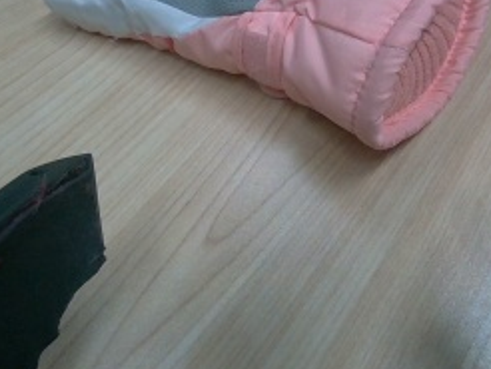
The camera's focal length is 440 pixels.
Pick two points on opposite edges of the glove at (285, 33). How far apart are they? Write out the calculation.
True span ≈ 15.9 cm
Edges: (106, 33), (480, 33)
Span in the image = 480 − 106 = 374 px
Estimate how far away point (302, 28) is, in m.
0.144
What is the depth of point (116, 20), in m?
0.192
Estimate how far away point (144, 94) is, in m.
0.180
